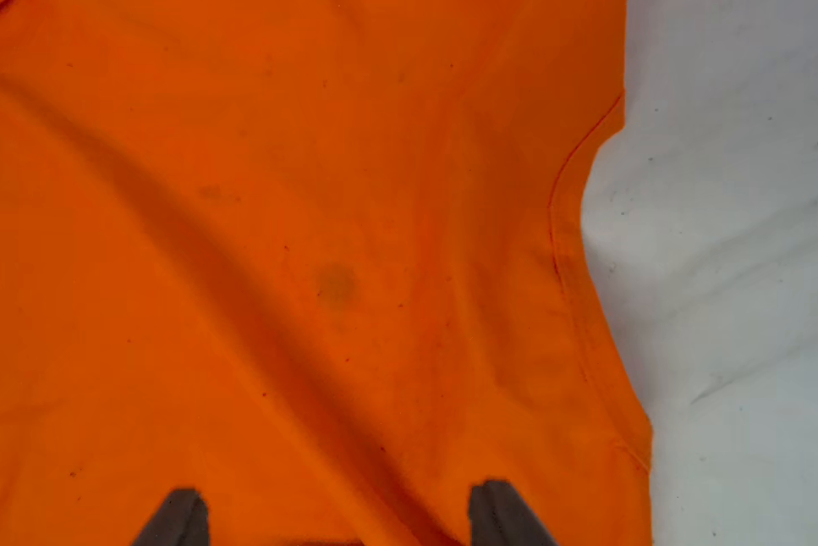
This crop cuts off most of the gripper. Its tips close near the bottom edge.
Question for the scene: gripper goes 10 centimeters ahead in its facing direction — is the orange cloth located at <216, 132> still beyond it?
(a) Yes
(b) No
(a) Yes
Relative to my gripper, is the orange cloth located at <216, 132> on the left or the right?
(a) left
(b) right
(a) left
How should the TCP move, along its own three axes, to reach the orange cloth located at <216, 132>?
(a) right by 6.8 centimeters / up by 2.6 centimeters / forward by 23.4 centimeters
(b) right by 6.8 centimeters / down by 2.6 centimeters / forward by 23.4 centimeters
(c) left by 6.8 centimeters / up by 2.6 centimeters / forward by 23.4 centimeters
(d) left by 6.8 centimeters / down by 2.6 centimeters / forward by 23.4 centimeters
(d) left by 6.8 centimeters / down by 2.6 centimeters / forward by 23.4 centimeters
